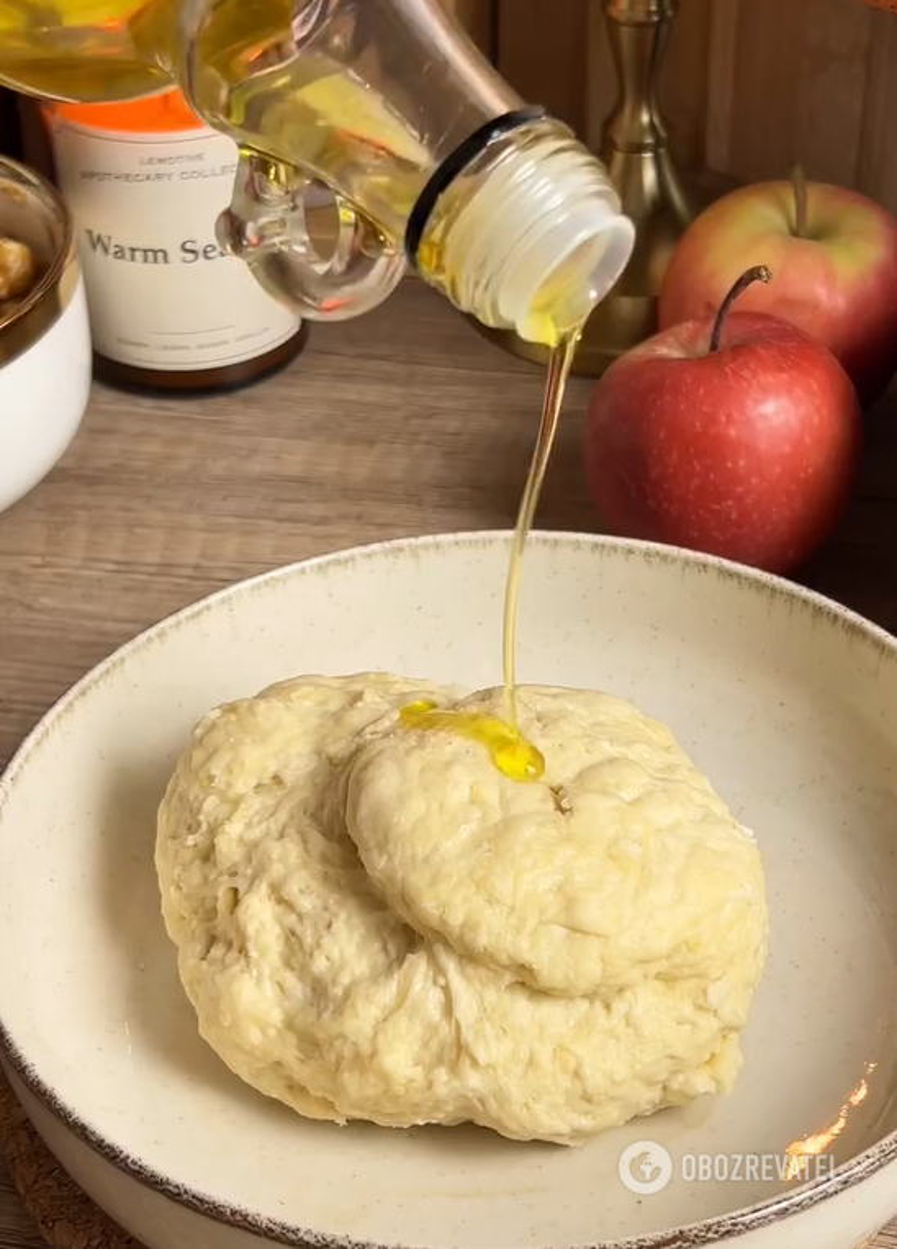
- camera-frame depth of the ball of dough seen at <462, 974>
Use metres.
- 0.501 m
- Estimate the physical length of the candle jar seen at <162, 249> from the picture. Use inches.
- 3.8 in
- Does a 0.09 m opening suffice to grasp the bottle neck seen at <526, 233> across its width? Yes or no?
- yes
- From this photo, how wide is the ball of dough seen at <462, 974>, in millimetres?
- 134 mm
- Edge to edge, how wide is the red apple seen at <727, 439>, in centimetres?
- 7.7 cm
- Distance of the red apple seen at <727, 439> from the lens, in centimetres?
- 65.5 cm
